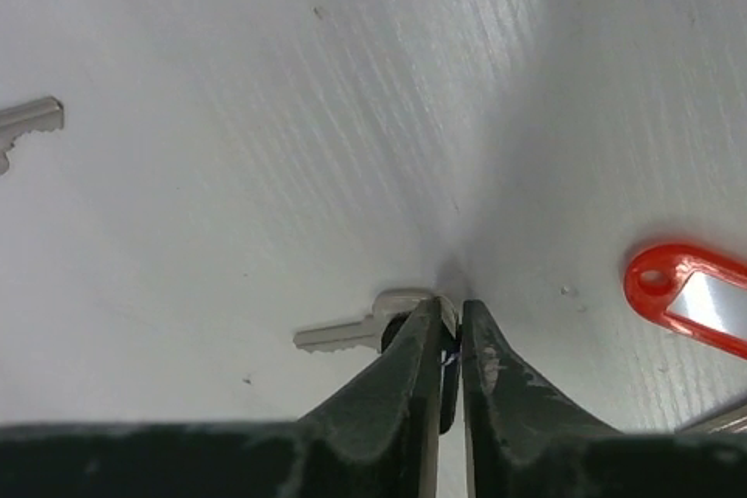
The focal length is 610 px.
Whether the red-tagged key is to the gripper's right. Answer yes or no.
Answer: Yes.
